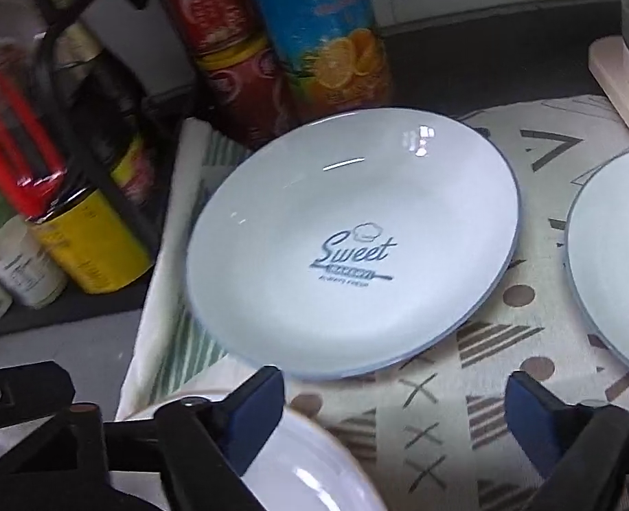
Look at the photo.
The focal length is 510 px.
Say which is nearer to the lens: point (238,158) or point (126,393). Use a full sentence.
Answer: Comparing point (238,158) and point (126,393), the smaller distance from the camera belongs to point (126,393).
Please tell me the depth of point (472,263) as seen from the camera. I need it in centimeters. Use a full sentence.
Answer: The camera is separated from point (472,263) by 26.9 centimeters.
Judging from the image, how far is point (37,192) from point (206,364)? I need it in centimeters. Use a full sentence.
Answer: The Euclidean distance from point (37,192) to point (206,364) measures 15.1 centimeters.
